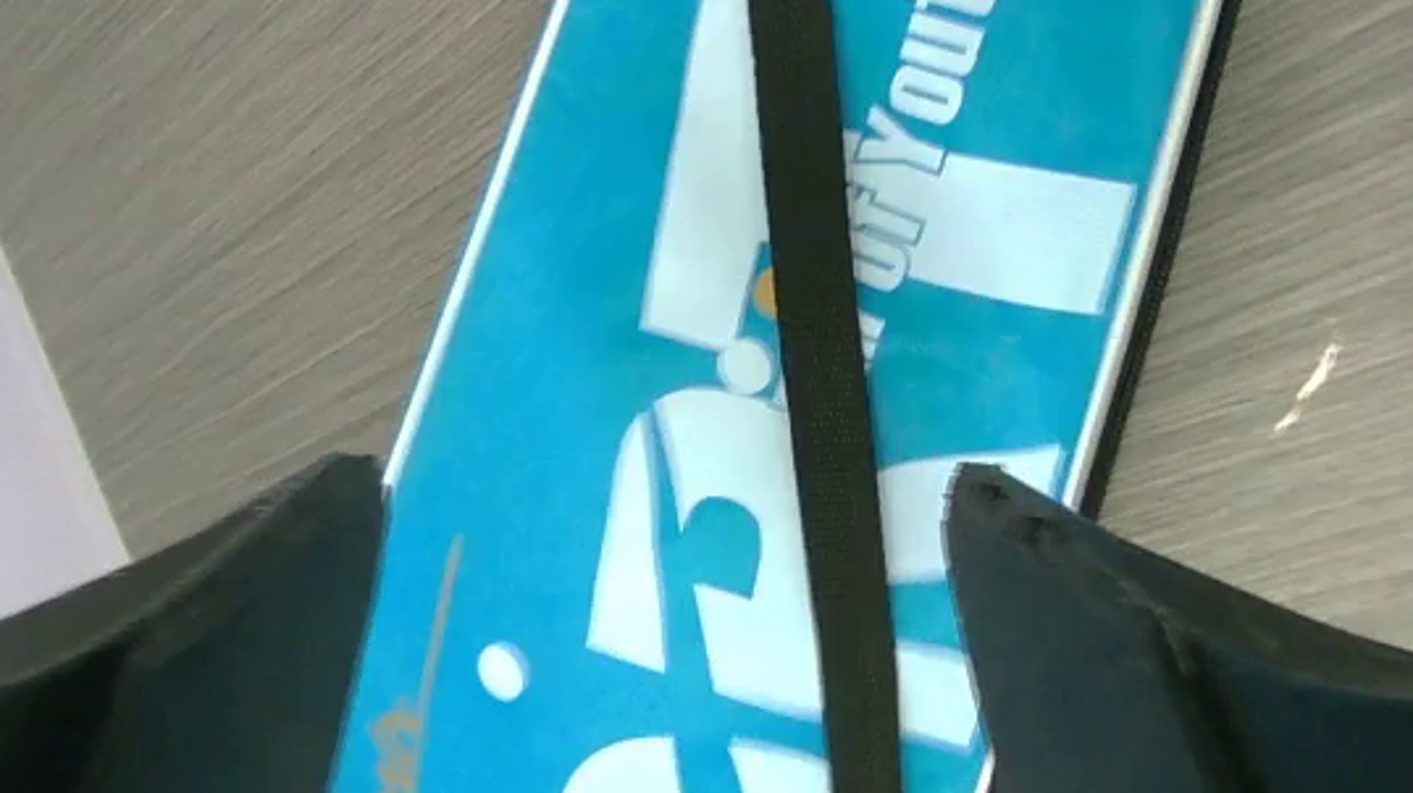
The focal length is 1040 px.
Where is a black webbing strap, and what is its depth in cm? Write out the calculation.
Location: (799, 111)
Edges: (780, 352), (859, 345)
Size in the image = √((859 - 780)² + (352 - 345)²) = 79 px
True size ≈ 1.8 cm
Distance from the camera = focal length × true size / size in the image = 1040 × 1.8 / 79 = 23.7 cm
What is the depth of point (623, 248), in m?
0.256
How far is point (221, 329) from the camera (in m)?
0.380
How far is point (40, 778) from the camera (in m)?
0.069
